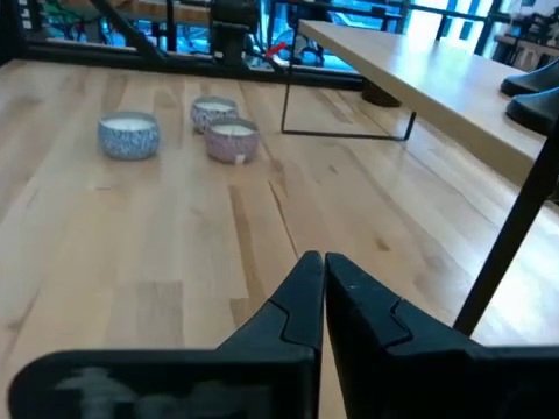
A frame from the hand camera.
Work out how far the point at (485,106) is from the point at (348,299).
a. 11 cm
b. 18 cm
b. 18 cm
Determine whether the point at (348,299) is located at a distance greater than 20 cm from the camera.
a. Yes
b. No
b. No
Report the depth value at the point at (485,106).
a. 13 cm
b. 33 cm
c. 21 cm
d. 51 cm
c. 21 cm
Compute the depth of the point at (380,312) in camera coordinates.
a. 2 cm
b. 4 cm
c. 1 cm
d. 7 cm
d. 7 cm
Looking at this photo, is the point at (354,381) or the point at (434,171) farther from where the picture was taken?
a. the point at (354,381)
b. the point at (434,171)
b. the point at (434,171)
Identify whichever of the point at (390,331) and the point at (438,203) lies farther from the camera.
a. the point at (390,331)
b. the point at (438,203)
b. the point at (438,203)
